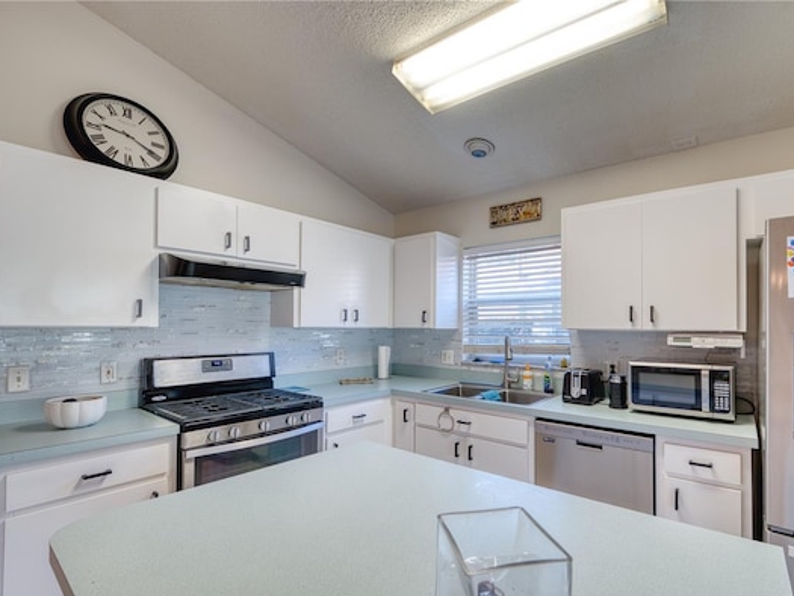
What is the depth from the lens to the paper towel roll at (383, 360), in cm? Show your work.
Edges: (384, 345), (383, 379)
Real size parallel to the image plane ≈ 30.9 cm
Size in the image = √((384 - 383)² + (379 - 345)²) = 34 px
Focal length ≈ 410 px
Depth = focal length · real size / size in the image = 410 · 30.9 / 34 = 372.6 cm
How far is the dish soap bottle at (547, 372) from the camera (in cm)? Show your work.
Edges: (546, 357), (548, 393)
Real size parallel to the image plane ≈ 26.6 cm
Size in the image = √((548 - 546)² + (393 - 357)²) = 36 px
Depth = focal length · real size / size in the image = 410 · 26.6 / 36 = 302.9 cm
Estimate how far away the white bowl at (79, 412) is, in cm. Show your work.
Edges: (44, 412), (107, 406)
Real size parallel to the image plane ≈ 28.1 cm
Size in the image = √((107 - 44)² + (412 - 406)²) = 63 px
Depth = focal length · real size / size in the image = 410 · 28.1 / 63 = 182.9 cm
